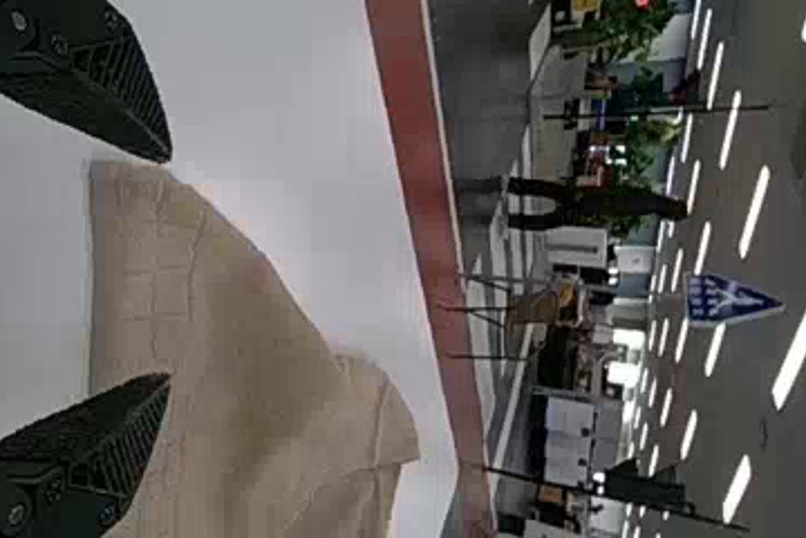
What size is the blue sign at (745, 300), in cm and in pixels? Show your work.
Physical size ≈ 56.3 cm
Edge pixels: (686, 300), (780, 300)
Size in the image = 780 − 686 = 94 px
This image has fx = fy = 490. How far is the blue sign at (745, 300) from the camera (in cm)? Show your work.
Depth = focal length × physical size / size in the image = 490 × 56.3 / 94 = 293.5 cm
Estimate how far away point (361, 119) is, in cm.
55.2
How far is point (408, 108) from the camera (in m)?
2.74
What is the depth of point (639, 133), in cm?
1080.5
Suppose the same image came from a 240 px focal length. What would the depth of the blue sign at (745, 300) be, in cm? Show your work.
Depth = focal length × physical size / size in the image = 240 × 56.3 / 94 = 143.7 cm
